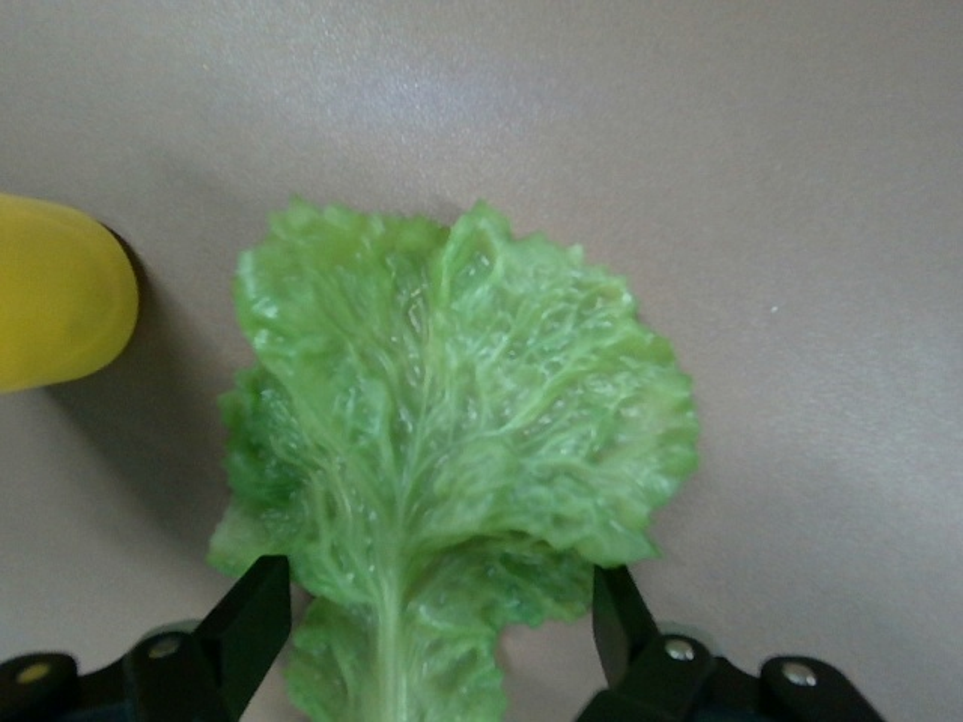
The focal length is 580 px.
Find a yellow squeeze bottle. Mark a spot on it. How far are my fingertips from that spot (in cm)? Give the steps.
Where the fingertips would meet: at (447, 575), depth ≈ 16.4 cm
Yellow squeeze bottle: at (68, 285), depth ≈ 13.2 cm
Forward = object depth - fingertip depth = 13.2 - 16.4 = -3.2 cm
Right of the fingertips ≈ -8.5 cm
Down from the fingertips ≈ -7.8 cm
Distance = sqrt(forward^2 + right^2 + down^2) = sqrt((-3.2)^2 + (-8.5)^2 + (-7.8)^2) = 12.0 cm
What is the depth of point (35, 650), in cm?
17.2
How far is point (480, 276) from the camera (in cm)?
13.3
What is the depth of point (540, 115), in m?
0.142
